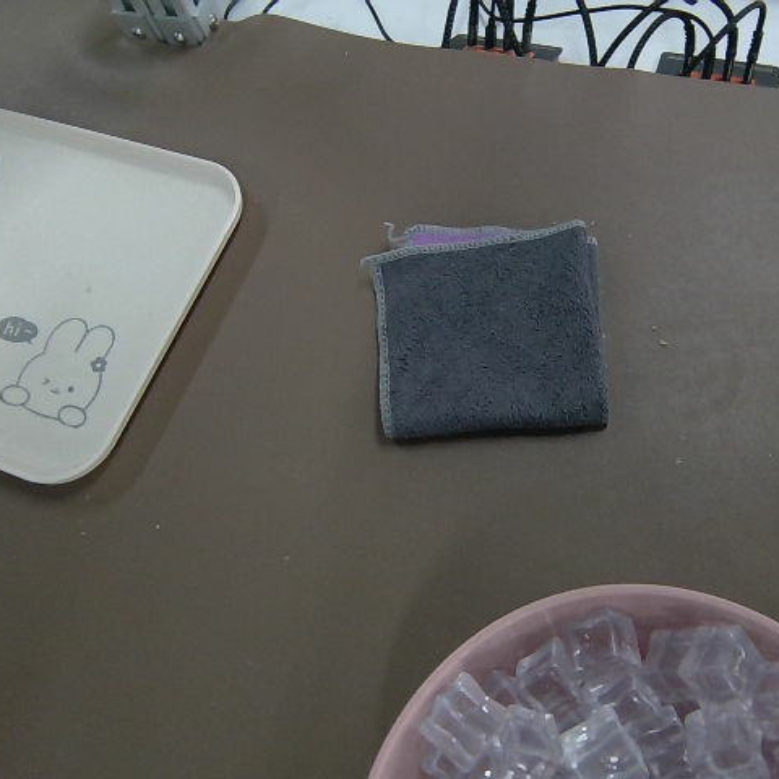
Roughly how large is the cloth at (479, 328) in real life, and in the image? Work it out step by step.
Actual size ≈ 12.5 cm
Edge pixels: (378, 334), (600, 321)
Size in the image = √((600 - 378)² + (334 - 321)²) = 222 px
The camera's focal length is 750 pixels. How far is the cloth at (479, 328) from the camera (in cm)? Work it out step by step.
Depth = focal length × actual size / size in the image = 750 × 12.5 / 222 = 42.2 cm
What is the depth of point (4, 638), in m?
0.388
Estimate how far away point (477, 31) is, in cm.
60.8
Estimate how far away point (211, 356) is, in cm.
44.0
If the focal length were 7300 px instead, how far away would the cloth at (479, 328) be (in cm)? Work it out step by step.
Depth = focal length × actual size / size in the image = 7300 × 12.5 / 222 = 411.0 cm
